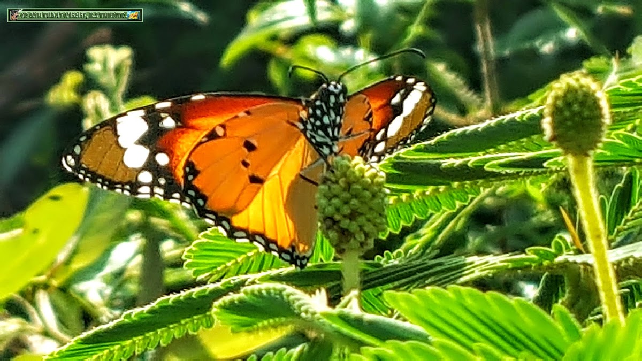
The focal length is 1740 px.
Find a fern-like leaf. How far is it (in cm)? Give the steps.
Location: (150, 325)
Endpoints: (48, 358), (246, 281)
Span in the image = sqrt((246 - 48)**2 + (358 - 281)**2) = 212 px
Actual span ~ 4.0 cm
Depth = focal length * actual span / span in the image = 1740 * 4.0 / 212 = 32.8 cm
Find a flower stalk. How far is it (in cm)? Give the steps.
Location: (578, 146)
Endpoints: (568, 75), (611, 318)
Span in the image = sqrt((611 - 568)**2 + (318 - 75)**2) = 247 px
Actual span ~ 4.1 cm
Depth = focal length * actual span / span in the image = 1740 * 4.1 / 247 = 28.9 cm
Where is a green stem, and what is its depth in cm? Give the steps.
Location: (596, 233)
Endpoints: (576, 156), (620, 322)
Span in the image = sqrt((620 - 576)**2 + (322 - 156)**2) = 172 px
Actual span ~ 2.8 cm
Depth = focal length * actual span / span in the image = 1740 * 2.8 / 172 = 28.3 cm
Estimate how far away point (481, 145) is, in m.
0.346
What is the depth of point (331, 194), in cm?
33.5
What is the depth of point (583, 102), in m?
0.288
